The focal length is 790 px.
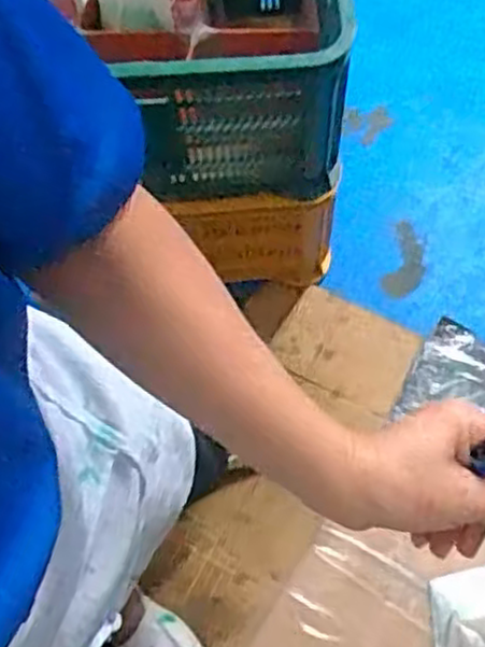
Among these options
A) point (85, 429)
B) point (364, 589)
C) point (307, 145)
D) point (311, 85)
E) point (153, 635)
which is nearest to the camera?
point (85, 429)

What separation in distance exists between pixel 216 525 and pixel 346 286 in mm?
439

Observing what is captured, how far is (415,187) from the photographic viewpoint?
4.600ft

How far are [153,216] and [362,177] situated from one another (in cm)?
106.9

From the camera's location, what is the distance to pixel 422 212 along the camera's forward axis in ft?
4.532

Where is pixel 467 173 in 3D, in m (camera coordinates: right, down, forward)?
(0.416, -0.276, 1.420)

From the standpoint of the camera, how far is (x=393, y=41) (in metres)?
1.514

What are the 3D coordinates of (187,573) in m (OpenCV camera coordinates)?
(-0.079, 0.361, 1.200)

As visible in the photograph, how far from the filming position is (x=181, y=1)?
3.222 ft

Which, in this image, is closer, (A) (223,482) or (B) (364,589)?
(B) (364,589)

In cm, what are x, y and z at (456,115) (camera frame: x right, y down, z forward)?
(41.4, -40.1, 147.5)

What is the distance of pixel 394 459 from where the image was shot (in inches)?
16.16

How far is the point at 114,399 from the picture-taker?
0.586 meters

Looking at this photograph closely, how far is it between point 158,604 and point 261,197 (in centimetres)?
59.5

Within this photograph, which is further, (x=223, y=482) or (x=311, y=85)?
(x=223, y=482)

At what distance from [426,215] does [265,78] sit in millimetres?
654

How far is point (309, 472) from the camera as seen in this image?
16.64 inches

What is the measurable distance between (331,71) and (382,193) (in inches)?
24.23

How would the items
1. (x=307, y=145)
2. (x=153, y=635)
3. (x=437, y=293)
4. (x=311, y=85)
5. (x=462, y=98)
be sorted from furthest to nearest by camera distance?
(x=462, y=98) → (x=437, y=293) → (x=153, y=635) → (x=307, y=145) → (x=311, y=85)

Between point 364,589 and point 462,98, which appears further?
point 462,98

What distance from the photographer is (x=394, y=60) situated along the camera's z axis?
1.502 meters

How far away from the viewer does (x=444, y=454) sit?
41.4cm
